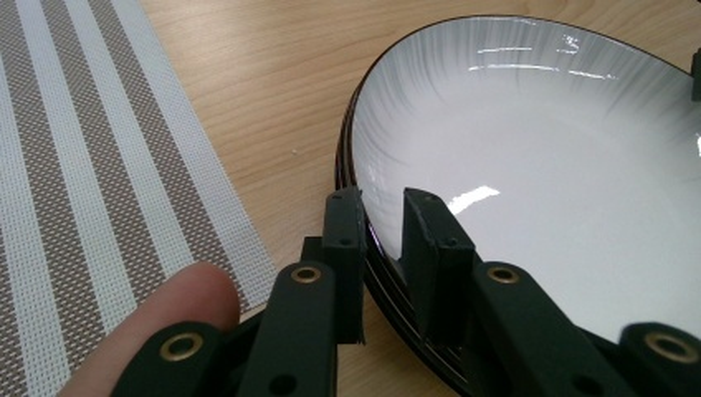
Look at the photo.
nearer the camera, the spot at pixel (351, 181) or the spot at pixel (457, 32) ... spot at pixel (351, 181)
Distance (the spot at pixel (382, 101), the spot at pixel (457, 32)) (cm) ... 5.9
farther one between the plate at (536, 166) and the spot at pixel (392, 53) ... plate at (536, 166)
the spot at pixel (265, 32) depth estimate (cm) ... 22.0
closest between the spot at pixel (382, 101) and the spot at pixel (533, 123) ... spot at pixel (382, 101)
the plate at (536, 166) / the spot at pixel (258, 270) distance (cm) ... 14.1
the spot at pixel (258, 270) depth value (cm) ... 14.1
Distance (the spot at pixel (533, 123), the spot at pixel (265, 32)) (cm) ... 16.4
